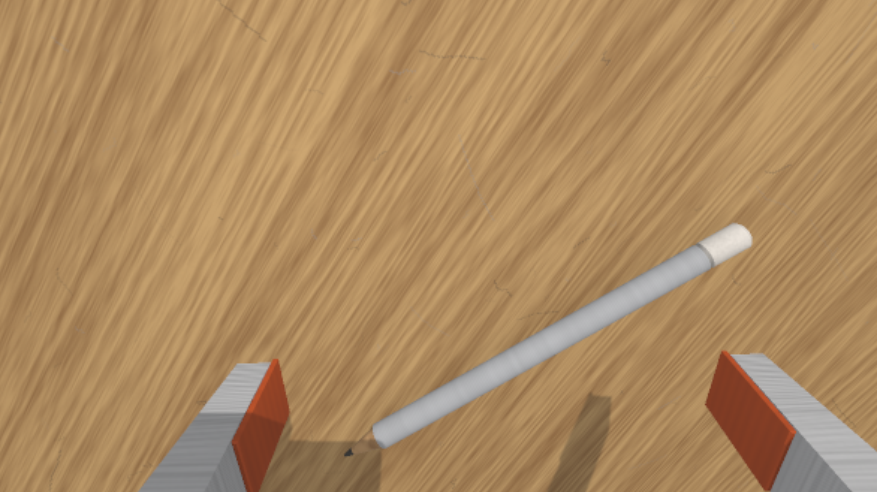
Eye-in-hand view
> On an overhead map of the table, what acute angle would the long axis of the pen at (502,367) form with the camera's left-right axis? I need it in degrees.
31°.
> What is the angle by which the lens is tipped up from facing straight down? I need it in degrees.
20°.
